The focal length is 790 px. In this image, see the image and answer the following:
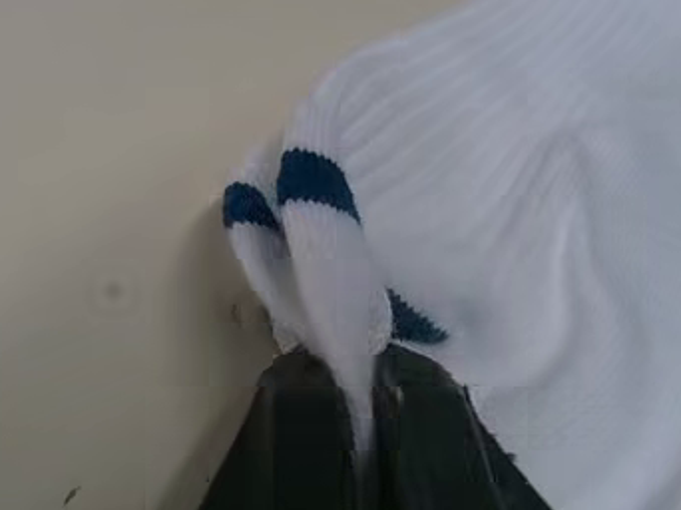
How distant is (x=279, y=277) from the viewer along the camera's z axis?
96 mm

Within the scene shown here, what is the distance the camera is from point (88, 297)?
102 millimetres

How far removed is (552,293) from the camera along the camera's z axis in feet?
0.38

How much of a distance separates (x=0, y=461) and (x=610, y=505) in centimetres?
7.4

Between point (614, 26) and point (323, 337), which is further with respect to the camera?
point (614, 26)

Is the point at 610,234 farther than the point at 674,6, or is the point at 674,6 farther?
the point at 674,6

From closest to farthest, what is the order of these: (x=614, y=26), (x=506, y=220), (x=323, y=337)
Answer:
(x=323, y=337), (x=506, y=220), (x=614, y=26)

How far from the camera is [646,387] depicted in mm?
112

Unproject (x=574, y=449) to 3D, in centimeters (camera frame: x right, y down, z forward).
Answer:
(3.0, 2.5, 10.2)

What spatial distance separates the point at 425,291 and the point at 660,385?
0.117ft

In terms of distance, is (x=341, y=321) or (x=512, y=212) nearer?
(x=341, y=321)

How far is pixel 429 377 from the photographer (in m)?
0.08

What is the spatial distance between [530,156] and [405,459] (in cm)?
7.4

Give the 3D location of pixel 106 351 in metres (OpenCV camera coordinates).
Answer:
(-0.030, 0.012, 0.099)

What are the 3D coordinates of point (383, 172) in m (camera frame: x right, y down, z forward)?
(0.006, -0.012, 0.120)

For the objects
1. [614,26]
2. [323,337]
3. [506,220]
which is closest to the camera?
[323,337]

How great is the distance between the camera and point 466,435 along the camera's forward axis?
0.07m

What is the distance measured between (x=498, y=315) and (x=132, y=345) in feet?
0.16

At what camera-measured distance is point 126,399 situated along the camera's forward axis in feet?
0.31

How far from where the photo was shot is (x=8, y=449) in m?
0.09

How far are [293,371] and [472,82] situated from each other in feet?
0.25

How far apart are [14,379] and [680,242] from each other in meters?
0.10

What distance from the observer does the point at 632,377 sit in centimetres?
11.2
